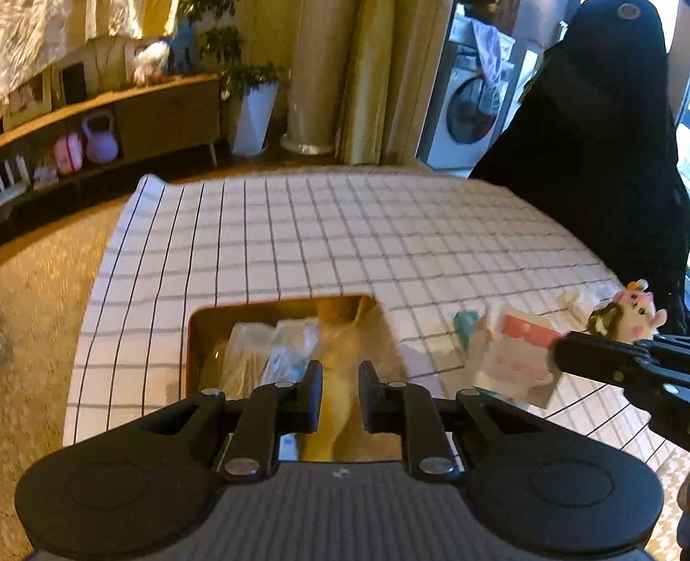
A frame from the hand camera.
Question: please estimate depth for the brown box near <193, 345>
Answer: 0.274 metres

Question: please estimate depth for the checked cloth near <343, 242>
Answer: 0.473 metres

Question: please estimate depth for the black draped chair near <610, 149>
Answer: 0.568 metres

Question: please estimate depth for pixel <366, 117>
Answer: 1.522 metres

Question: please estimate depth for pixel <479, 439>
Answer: 0.068 metres

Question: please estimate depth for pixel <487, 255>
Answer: 0.508 metres

